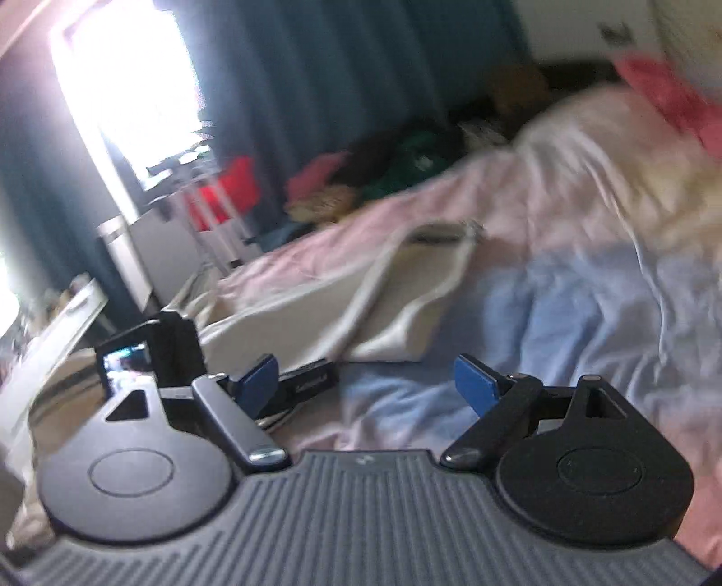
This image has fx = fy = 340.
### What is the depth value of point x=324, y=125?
1404mm

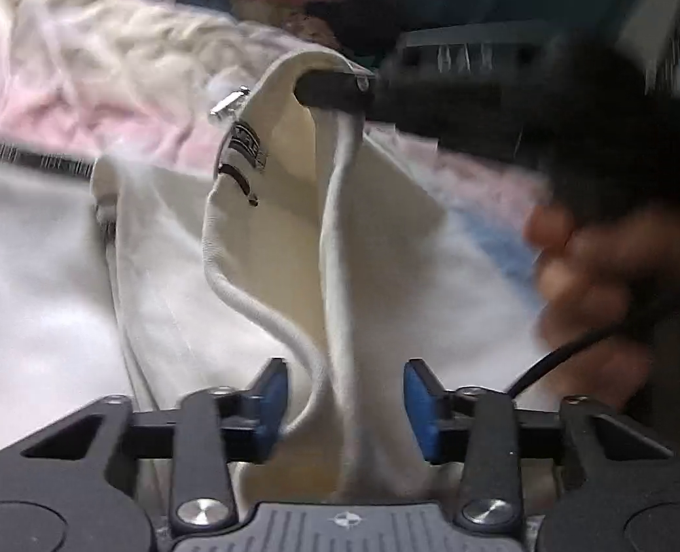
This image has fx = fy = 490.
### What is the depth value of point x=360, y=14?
1270mm

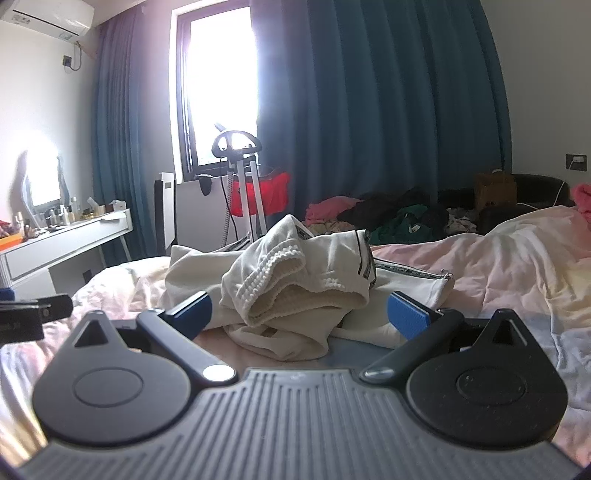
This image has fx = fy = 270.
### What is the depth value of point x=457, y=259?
497mm

